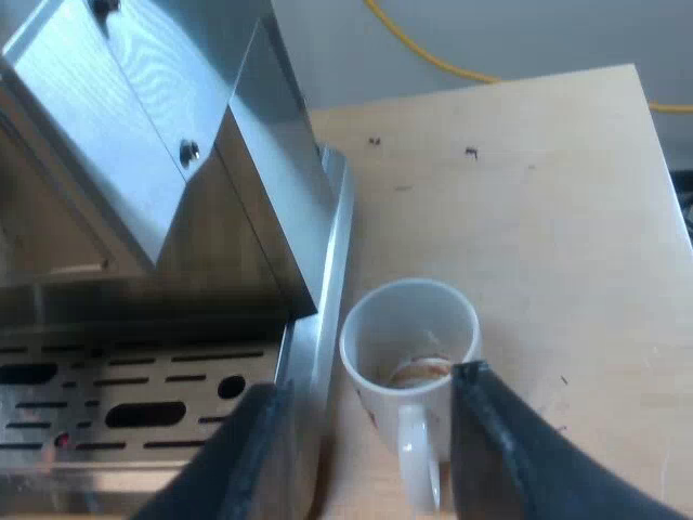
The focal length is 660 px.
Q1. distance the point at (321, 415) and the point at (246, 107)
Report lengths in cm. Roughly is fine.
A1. Roughly 20 cm

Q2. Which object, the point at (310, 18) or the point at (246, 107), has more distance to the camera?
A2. The point at (310, 18)

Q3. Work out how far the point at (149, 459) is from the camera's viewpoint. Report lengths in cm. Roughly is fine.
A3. Roughly 41 cm

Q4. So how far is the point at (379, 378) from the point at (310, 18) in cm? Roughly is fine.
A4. Roughly 91 cm

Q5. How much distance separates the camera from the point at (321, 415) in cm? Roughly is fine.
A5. Roughly 43 cm

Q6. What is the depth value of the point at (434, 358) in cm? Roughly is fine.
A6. Roughly 43 cm

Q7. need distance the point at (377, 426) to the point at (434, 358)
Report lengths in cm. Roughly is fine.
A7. Roughly 6 cm

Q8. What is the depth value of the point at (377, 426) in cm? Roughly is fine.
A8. Roughly 41 cm

